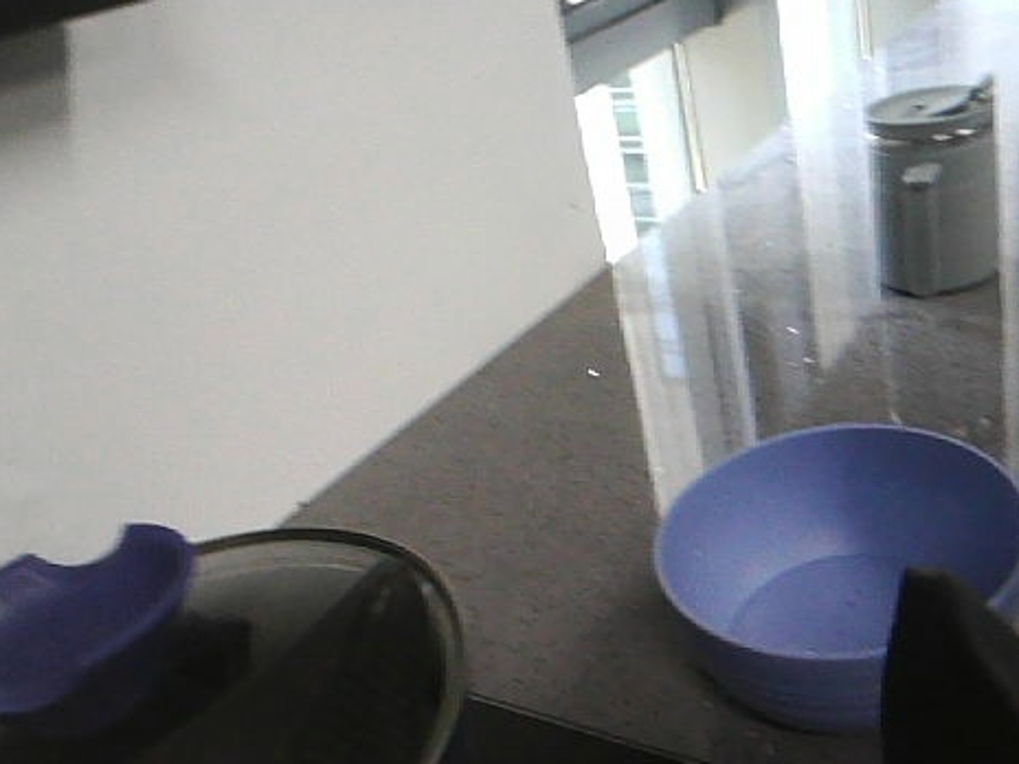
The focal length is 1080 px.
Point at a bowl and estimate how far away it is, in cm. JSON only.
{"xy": [785, 552], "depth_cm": 48.1}
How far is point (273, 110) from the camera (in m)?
0.589
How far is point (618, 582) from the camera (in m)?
0.518
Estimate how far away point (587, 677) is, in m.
0.465
